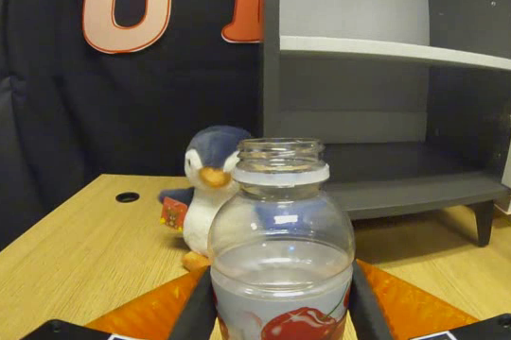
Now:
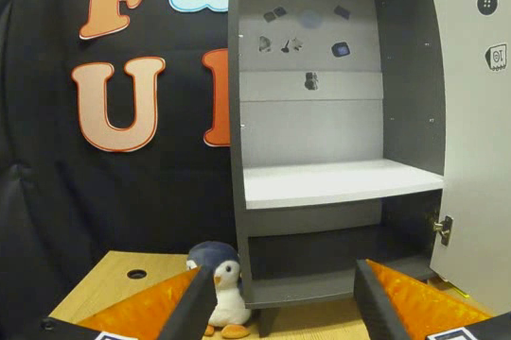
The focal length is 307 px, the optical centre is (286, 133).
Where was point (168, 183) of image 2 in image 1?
[176, 90]
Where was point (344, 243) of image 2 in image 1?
[381, 157]
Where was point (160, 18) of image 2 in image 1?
out of view
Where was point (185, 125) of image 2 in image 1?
[201, 23]
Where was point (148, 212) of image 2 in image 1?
[149, 126]
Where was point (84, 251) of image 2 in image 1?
[73, 173]
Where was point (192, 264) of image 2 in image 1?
[194, 157]
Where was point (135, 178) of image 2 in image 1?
[139, 82]
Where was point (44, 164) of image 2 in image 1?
[40, 77]
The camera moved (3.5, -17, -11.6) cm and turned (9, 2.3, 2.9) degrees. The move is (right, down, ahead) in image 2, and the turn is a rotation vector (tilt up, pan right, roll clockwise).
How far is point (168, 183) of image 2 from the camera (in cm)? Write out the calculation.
Match in image 1: (176, 90)
Lens distortion: too large to triangulate
Depth ≈ 89.6 cm
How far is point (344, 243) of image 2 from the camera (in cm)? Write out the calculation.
Match in image 1: (381, 157)
Lens distortion: too large to triangulate
Depth ≈ 65.7 cm
